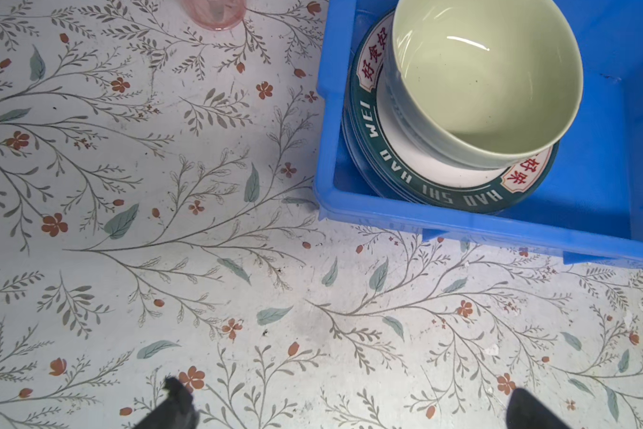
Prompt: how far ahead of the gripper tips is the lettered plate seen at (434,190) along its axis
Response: 19.5 cm

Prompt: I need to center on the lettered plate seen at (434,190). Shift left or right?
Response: Right

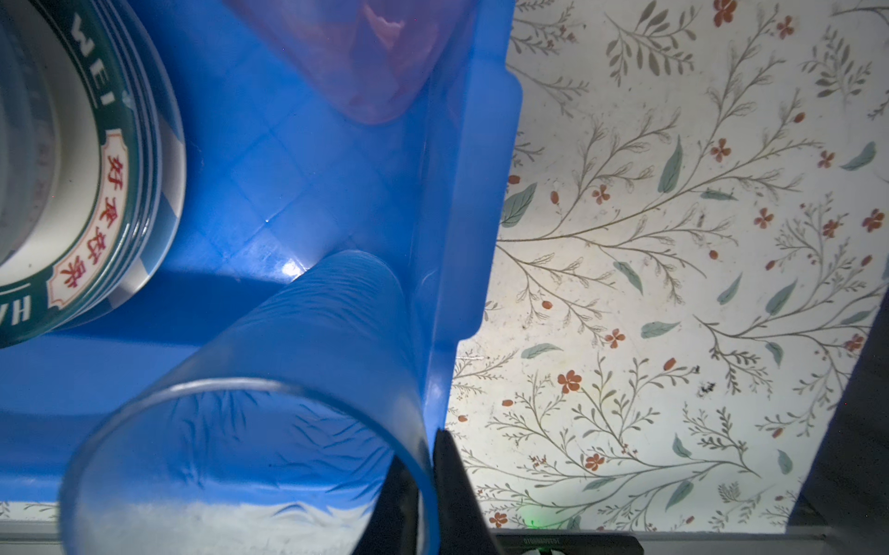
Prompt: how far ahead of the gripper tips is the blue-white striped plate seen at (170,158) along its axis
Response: 10.5 cm

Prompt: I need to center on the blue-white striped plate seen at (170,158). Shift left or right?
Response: Left

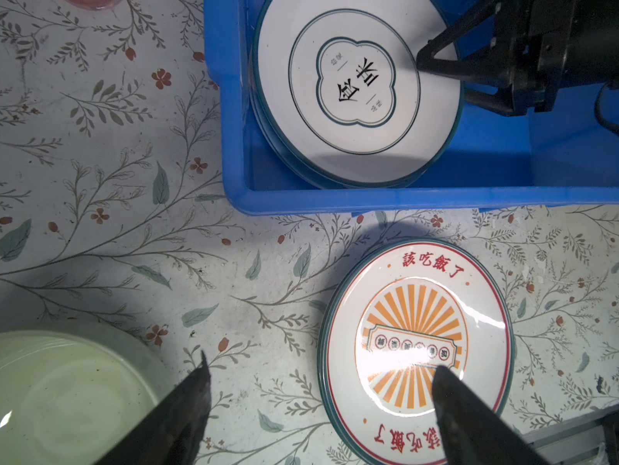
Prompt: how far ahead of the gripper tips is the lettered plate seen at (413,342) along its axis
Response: 12.7 cm

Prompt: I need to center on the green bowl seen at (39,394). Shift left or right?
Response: Left

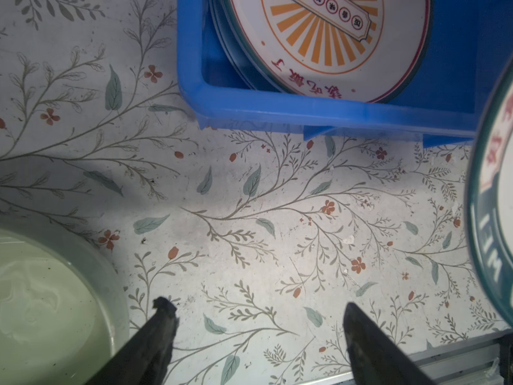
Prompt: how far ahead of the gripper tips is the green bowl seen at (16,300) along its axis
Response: 6.0 cm

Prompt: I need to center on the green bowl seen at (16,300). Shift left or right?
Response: Left

